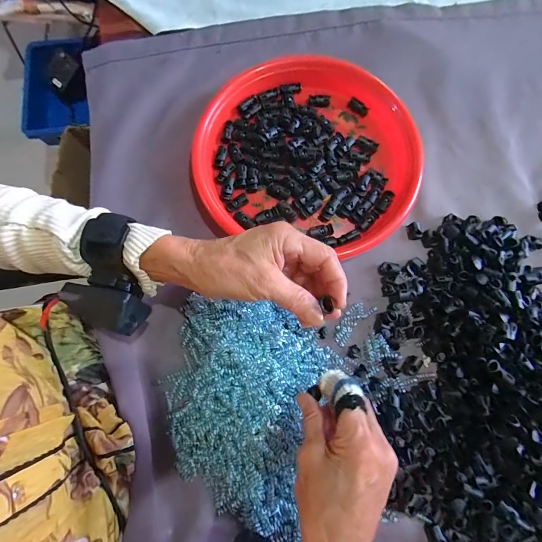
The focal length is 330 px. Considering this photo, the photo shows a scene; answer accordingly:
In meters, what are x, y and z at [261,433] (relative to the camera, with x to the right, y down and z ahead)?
(-0.009, 0.151, 0.301)

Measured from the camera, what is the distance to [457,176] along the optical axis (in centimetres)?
39.7

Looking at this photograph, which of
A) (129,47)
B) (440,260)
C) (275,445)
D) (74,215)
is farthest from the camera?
(129,47)

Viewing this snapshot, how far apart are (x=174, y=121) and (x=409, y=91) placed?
30.5cm

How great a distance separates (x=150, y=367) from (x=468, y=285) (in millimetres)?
347

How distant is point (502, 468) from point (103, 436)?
36.1 cm

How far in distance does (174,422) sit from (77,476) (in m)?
0.087

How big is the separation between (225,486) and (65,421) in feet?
0.519

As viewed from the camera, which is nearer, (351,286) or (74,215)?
(74,215)

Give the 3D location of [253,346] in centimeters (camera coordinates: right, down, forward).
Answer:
(-1.7, 7.5, 32.7)

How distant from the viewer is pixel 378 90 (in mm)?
394

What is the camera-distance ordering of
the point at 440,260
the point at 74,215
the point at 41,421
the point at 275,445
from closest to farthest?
1. the point at 41,421
2. the point at 74,215
3. the point at 275,445
4. the point at 440,260

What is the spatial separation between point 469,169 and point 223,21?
37.9cm

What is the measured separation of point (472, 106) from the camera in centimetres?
41.2

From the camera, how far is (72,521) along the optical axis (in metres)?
0.239

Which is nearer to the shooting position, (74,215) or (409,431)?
(74,215)

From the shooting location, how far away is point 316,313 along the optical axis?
0.813 feet

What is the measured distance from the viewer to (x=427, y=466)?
0.315 metres

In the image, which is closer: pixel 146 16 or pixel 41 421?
pixel 41 421

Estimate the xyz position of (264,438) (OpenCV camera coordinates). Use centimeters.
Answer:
(-0.6, 15.4, 30.1)

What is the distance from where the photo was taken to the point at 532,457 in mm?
299

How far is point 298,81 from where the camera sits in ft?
1.345

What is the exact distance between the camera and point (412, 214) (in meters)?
0.378
